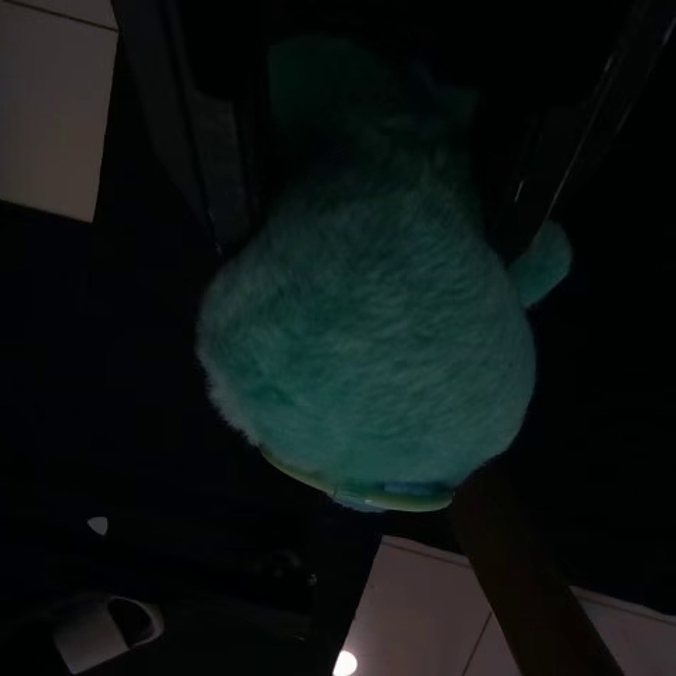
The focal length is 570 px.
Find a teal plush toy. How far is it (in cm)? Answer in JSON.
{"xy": [375, 352], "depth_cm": 7.6}
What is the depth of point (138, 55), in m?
0.064
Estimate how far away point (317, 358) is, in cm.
7.8
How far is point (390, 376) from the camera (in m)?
0.078
